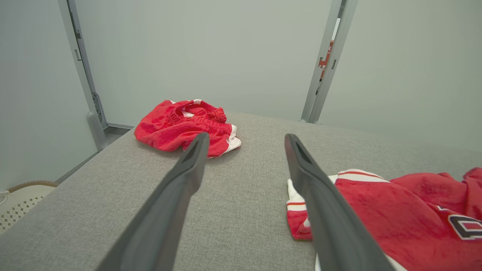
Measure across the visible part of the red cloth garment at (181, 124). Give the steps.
True size ≈ 18.7 cm
Opposite edges: (141, 119), (235, 132)
Size in pixels = √((235 - 141)² + (132 - 119)²) = 95 px
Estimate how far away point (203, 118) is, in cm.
32.6
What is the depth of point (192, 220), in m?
0.217
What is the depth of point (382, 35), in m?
0.615
